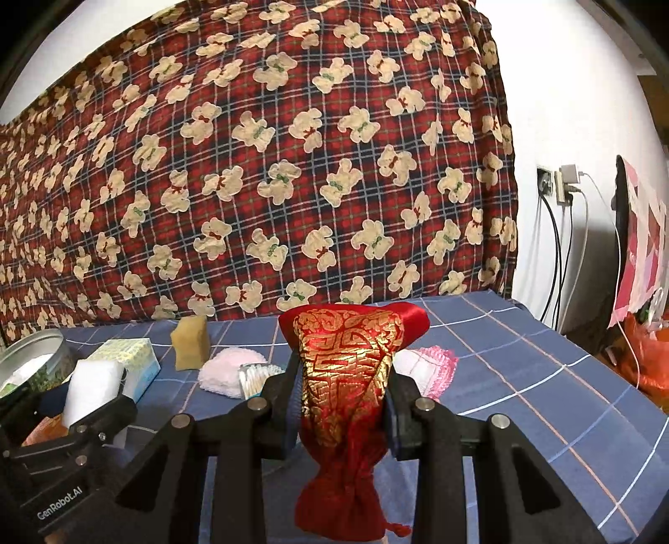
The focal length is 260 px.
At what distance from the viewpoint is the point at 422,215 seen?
0.445 metres

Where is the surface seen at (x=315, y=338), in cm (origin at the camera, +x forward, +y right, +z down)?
(10.5, -0.9, 2.1)

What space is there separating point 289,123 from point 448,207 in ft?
1.083

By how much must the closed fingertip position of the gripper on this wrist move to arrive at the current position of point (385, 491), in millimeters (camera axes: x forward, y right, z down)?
(13, 34, 112)

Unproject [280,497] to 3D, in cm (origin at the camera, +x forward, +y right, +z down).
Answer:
(14.0, -4.2, 15.4)

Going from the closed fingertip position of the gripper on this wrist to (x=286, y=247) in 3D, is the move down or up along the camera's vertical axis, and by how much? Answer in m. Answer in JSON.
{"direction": "up", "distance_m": 0.109}

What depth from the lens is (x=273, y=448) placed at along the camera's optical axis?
0.063 metres

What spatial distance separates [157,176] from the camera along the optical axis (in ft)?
1.110

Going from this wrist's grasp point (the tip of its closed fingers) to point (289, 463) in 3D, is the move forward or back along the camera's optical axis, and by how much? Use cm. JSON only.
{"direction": "forward", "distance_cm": 4.4}

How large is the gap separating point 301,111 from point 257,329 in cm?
38.3

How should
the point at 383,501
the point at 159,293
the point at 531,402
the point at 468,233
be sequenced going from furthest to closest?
the point at 468,233 > the point at 159,293 > the point at 531,402 > the point at 383,501

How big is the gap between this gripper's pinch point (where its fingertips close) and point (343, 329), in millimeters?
29

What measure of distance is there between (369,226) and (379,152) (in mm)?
137

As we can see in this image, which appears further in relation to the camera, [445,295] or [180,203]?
[445,295]

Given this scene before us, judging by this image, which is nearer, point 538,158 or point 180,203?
point 180,203

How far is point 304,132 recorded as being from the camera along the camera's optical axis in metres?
0.373

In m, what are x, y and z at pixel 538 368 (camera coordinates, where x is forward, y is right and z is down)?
(0.238, 0.252, 0.100)

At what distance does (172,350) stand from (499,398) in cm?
45.1

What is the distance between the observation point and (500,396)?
8.50 inches

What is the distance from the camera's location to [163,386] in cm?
25.7

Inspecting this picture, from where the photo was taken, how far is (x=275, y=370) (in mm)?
242

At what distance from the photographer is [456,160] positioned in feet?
1.397

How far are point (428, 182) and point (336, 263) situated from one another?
0.231 metres

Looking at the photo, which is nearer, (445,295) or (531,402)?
(531,402)

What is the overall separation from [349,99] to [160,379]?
536mm

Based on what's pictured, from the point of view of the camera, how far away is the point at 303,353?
0.100m

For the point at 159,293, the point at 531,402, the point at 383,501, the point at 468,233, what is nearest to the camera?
the point at 383,501
